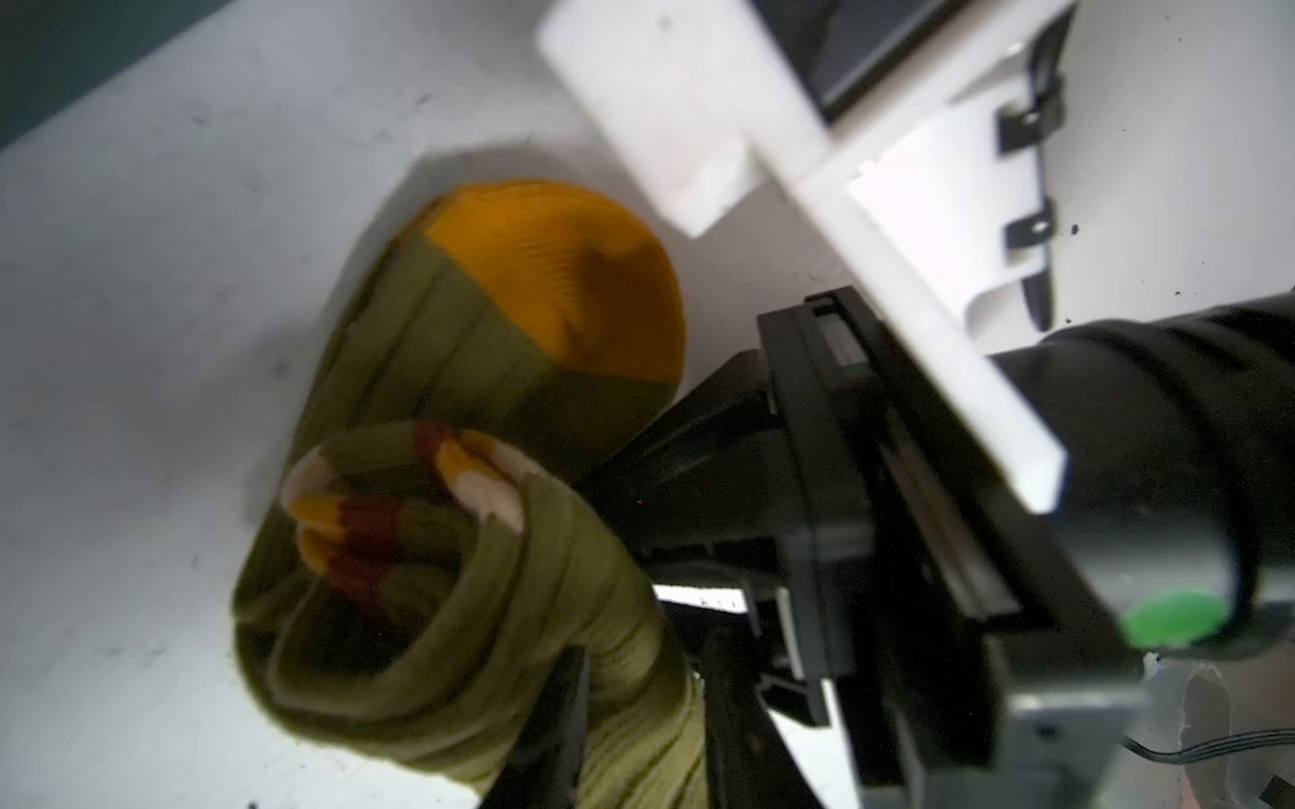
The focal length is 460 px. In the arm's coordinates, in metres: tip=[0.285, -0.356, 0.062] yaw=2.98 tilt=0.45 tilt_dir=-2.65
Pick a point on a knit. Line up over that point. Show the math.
Knit: pixel (492, 324)
Going straight down, the gripper lands at: (641, 657)
Gap right in the image ≈ -0.023 m
Gap up in the image ≈ 0.063 m
Image right, in the arm's axes = (cos(yaw), sin(yaw)) = (cos(2.98), sin(2.98)) = (-0.987, 0.161)
Image up, in the arm's axes = (-sin(yaw), cos(yaw)) = (-0.161, -0.987)
Move = gap right × image right + gap up × image up = -0.023 × (-0.987, 0.161) + 0.063 × (-0.161, -0.987) = (0.013, -0.066) m
New position = tip + move = (0.285, -0.356) + (0.013, -0.066) = (0.298, -0.422) m
Length of the move = √(0.013² + (-0.066)²) = 0.067 m
Lined up to begin with (within 0.02 m)? 0.067 ≥ 0.02, so no
